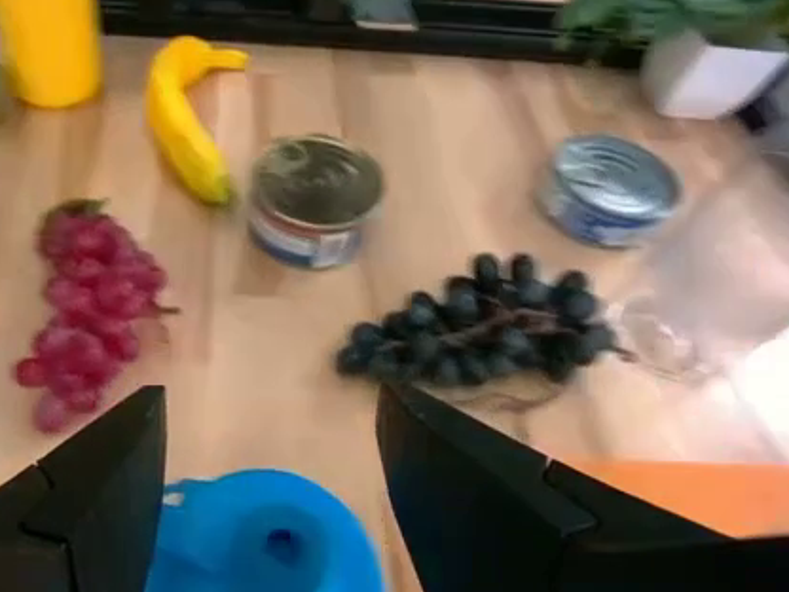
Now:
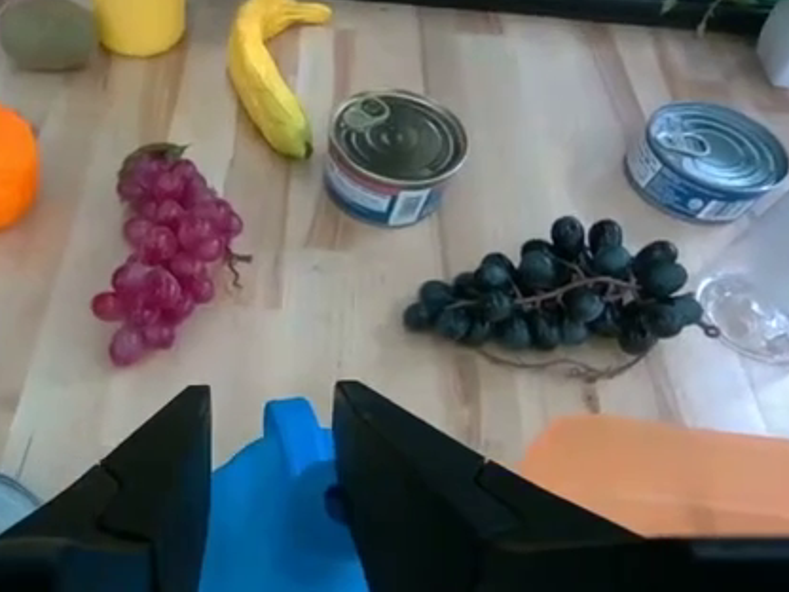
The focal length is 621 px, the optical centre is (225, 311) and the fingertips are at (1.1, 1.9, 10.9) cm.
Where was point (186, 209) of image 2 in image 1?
[108, 266]
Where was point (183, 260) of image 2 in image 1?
[106, 321]
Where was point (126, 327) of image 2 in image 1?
[49, 393]
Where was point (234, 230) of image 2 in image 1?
[158, 284]
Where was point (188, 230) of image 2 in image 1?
[110, 289]
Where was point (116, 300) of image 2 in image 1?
[38, 366]
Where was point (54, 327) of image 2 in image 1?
out of view
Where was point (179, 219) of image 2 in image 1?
[100, 277]
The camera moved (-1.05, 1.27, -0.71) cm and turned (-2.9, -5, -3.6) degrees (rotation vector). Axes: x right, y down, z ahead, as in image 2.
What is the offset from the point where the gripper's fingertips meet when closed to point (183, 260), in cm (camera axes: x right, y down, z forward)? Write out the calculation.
Same point in image 1: (106, 321)
Lens distortion: small
With the camera's turn undone = (106, 321) rotated by (2.9, 5, 3.6) degrees = (162, 284)
Disparity in y = 284 - 260 = 24 px
Pixels from centre = 284 - 311 = -27 px
Depth = (focal length * move down - pixels from centre * move ahead) / disparity = (621 * 1.27 - (-27) * (-0.71)) / 24 = (788.67 - 19.17) / 24 = 769.5 / 24 = 32.1 cm
Right of the camera = (x - centre x) * depth / focal length = (183 - 225) * 32.1 / 621 = -2.2 cm
Down from the camera = (y - centre y) * depth / focal length = (260 - 311) * 32.1 / 621 = -2.6 cm
From the fingertips = (right, down, depth) - fingertips = (-2.2, -2.6, 32.1) - (1.1, 1.9, 10.9) = (-3.3, -4.5, 21.2) cm
Would the fingertips close on that exact spot? no
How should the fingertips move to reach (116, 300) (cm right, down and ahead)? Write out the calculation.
Same point in image 1: (38, 366)
Lens distortion: small
With the camera's turn undone = (38, 366) rotated by (2.9, 5, 3.6) degrees = (94, 324)
Disparity in y = 324 - 300 = 24 px
Pixels from centre = 324 - 311 = 13 px
Depth = (focal length * move down - pixels from centre * move ahead) / disparity = (621 * 1.27 - 13 * (-0.71)) / 24 = (788.67 - (-9.23)) / 24 = 797.9 / 24 = 33.2 cm
Right of the camera = (x - centre x) * depth / focal length = (116 - 225) * 33.2 / 621 = -5.8 cm
Down from the camera = (y - centre y) * depth / focal length = (300 - 311) * 33.2 / 621 = -0.6 cm
From the fingertips = (right, down, depth) - fingertips = (-5.8, -0.6, 33.2) - (1.1, 1.9, 10.9) = (-6.9, -2.5, 22.3) cm
Would the fingertips close on that exact spot? no
